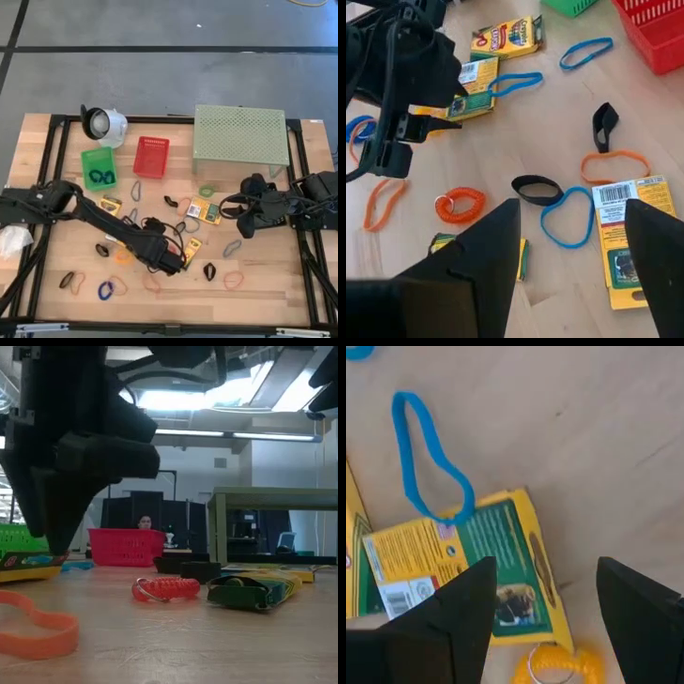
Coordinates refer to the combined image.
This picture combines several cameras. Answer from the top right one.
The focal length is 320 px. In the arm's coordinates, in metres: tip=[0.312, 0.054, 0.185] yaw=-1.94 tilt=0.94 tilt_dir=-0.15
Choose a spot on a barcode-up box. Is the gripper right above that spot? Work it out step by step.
Barcode-up box: at (613, 235)
Going straight down, the gripper lands at: (625, 295)
Error right in the image: about -0.006 m
Error up in the image: about 0.050 m
Image right, in the arm's axes = (cos(yaw), sin(yaw)) = (cos(-1.94), sin(-1.94)) = (-0.361, -0.933)
Image up, in the arm's axes = (-sin(yaw), cos(yaw)) = (0.933, -0.361)
Move = error right * image right + error up * image up = -0.006 * (-0.361, -0.933) + 0.050 * (0.933, -0.361) = (0.049, -0.012) m
Goal = tip + move = (0.312, 0.054) + (0.049, -0.012) = (0.361, 0.042) m
Length of the move = sqrt(0.049^2 + (-0.012)^2) = 0.050 m
Lined up (within 0.02 m)? 0.050 >= 0.02, so no
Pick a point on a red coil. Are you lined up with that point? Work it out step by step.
Red coil: at (460, 204)
Going straight down, the gripper lands at: (625, 295)
Error right in the image: about -0.172 m
Error up in the image: about 0.103 m
Image right, in the arm's axes = (cos(yaw), sin(yaw)) = (cos(-1.94), sin(-1.94)) = (-0.361, -0.933)
Image up, in the arm's axes = (-sin(yaw), cos(yaw)) = (0.933, -0.361)
Move = error right * image right + error up * image up = -0.172 * (-0.361, -0.933) + 0.103 * (0.933, -0.361) = (0.158, 0.123) m
Goal = tip + move = (0.312, 0.054) + (0.158, 0.123) = (0.470, 0.177) m
Length of the move = sqrt(0.158^2 + 0.123^2) = 0.200 m
Lined up (within 0.02 m)? 0.200 >= 0.02, so no
